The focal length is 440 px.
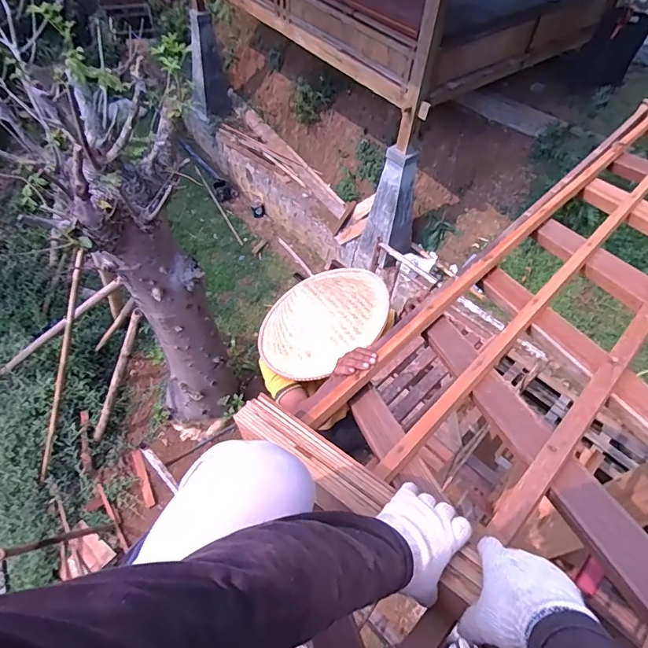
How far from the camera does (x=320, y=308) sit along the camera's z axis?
1284 mm

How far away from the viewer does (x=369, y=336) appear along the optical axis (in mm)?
1274

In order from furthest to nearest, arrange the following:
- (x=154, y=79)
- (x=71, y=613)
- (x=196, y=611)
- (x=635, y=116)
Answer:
(x=154, y=79) > (x=635, y=116) > (x=196, y=611) > (x=71, y=613)

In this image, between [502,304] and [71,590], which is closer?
[71,590]

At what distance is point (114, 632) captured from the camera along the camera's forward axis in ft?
0.75

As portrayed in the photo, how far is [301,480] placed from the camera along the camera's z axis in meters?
0.44

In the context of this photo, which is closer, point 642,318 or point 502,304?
point 642,318

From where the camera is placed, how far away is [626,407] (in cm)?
76.5

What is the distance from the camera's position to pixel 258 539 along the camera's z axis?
357 mm

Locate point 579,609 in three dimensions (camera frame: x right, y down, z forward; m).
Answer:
(0.236, 0.262, 0.407)

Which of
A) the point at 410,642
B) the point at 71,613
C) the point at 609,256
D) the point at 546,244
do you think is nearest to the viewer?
the point at 71,613

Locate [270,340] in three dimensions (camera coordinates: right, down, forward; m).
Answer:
(-0.169, 0.051, 1.407)

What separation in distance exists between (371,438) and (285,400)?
551 mm

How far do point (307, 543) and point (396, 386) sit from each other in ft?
6.80

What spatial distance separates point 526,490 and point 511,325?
420mm

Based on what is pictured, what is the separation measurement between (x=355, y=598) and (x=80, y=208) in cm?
241.7

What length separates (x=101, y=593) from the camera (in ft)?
0.81

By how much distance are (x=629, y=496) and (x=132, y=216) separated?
9.319ft

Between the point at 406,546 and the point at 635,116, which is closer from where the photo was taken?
the point at 406,546

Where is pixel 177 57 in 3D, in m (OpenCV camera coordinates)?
(-0.800, -1.457, 2.415)

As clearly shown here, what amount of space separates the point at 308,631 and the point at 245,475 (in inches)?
5.66

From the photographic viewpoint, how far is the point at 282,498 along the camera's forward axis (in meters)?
0.42

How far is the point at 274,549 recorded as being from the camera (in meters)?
0.34
